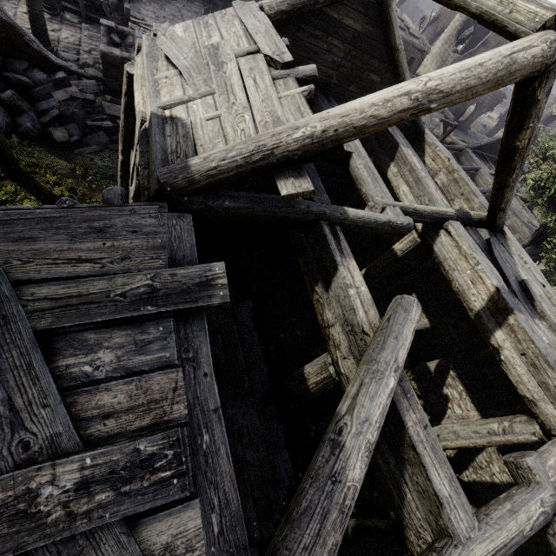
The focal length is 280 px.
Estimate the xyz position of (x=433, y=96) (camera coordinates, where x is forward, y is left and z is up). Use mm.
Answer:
(3430, -1913, 2235)

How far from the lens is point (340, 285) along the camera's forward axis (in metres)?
4.19

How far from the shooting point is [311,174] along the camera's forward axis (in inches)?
204

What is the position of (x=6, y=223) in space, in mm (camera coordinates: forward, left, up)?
(2885, 2817, 563)

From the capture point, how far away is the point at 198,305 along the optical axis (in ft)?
9.12

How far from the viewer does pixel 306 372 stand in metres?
4.85

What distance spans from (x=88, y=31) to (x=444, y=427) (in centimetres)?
2287

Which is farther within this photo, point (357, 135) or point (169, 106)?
point (169, 106)

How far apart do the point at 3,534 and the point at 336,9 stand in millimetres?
9581

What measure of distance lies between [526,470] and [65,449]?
529 cm

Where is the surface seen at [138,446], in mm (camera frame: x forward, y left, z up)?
(2111, 1059, -1283)

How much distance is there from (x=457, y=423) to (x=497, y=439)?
3.22ft

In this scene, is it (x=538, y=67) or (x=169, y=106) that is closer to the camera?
(x=538, y=67)

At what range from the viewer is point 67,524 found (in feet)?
5.96

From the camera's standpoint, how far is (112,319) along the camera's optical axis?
2.58 meters

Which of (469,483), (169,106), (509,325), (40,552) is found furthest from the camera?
(469,483)

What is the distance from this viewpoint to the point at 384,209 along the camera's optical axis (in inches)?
227

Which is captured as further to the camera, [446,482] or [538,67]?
[538,67]

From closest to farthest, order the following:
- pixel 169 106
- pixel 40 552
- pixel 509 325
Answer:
pixel 40 552 → pixel 169 106 → pixel 509 325

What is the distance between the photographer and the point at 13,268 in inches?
104

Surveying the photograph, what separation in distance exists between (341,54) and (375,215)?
16.3 ft

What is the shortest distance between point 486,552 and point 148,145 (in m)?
6.67

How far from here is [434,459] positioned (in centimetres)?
319
